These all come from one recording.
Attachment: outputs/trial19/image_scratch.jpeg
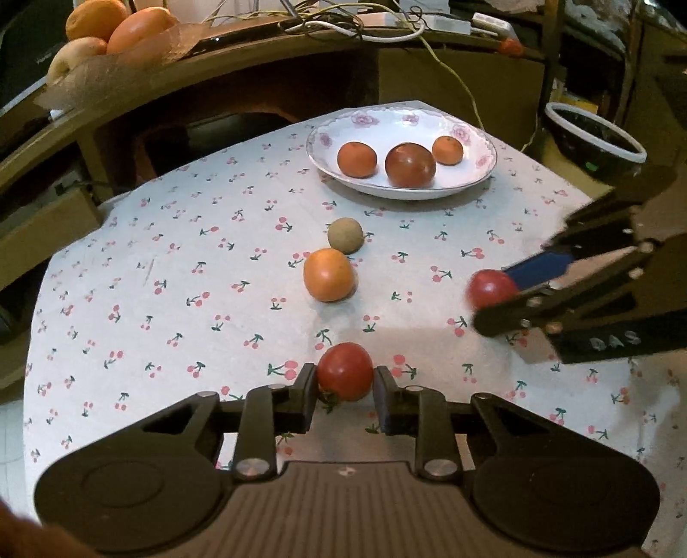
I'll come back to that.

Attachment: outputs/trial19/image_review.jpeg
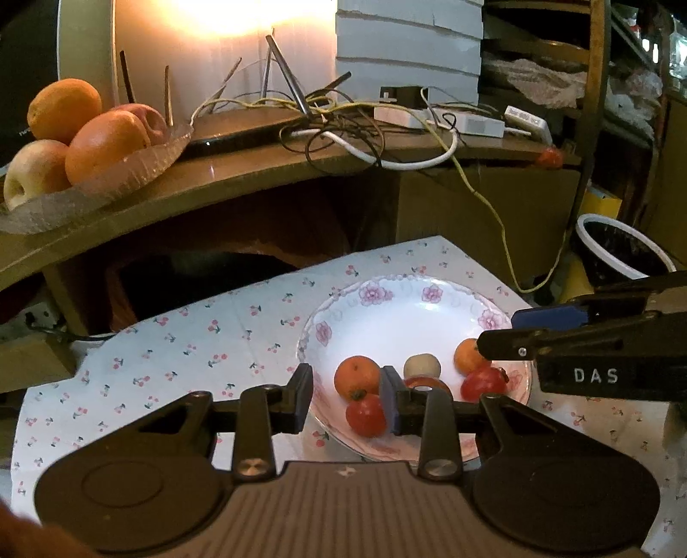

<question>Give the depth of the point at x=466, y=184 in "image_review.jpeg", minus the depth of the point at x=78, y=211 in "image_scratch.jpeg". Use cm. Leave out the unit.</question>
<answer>11.2</answer>
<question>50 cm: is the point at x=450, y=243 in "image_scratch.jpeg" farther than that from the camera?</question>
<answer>No.</answer>
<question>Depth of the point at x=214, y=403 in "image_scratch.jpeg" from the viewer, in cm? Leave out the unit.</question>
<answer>8.6</answer>
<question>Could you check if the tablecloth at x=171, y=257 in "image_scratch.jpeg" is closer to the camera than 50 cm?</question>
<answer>Yes.</answer>
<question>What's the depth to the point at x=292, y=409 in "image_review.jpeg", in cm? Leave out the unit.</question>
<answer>10.6</answer>
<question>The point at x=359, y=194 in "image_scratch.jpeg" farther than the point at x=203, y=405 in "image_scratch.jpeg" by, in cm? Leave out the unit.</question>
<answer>19.2</answer>
